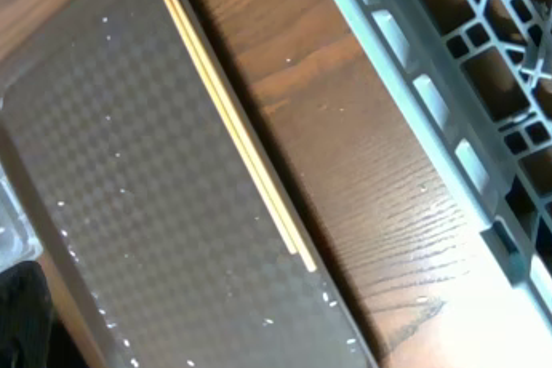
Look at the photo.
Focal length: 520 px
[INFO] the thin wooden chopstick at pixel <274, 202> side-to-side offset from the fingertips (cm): 2 left
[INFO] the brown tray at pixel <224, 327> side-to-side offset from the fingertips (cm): 7 left
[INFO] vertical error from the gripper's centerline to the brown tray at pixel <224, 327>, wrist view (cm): 30 down
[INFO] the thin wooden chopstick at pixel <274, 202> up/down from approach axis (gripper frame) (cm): 16 down
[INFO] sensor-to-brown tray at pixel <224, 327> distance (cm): 47
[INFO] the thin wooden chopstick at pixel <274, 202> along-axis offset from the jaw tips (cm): 27
